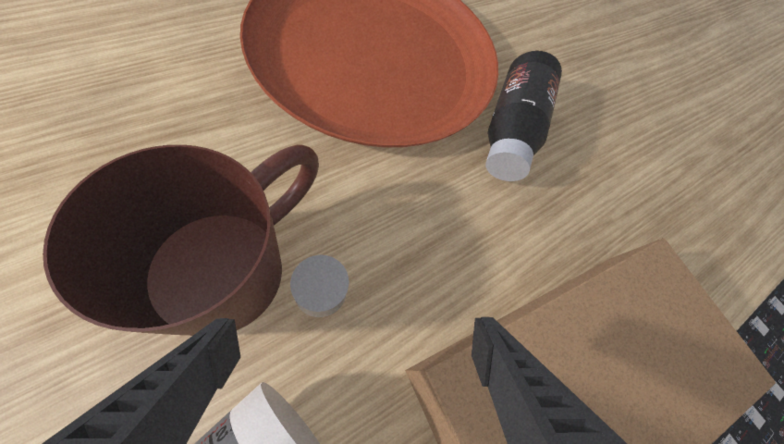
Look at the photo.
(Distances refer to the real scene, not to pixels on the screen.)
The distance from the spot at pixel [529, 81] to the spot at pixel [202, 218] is 240 millimetres.
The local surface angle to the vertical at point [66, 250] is 3 degrees.
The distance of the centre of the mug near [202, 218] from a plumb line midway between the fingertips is 84 millimetres.
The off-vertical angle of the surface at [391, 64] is 90 degrees.
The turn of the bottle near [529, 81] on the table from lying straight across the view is 68 degrees.
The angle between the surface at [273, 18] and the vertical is 66 degrees.
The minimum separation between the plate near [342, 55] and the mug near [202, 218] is 38 millimetres.
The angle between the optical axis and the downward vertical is 26 degrees.
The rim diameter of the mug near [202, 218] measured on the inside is 74 millimetres.
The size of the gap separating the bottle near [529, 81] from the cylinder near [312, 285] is 127 millimetres.
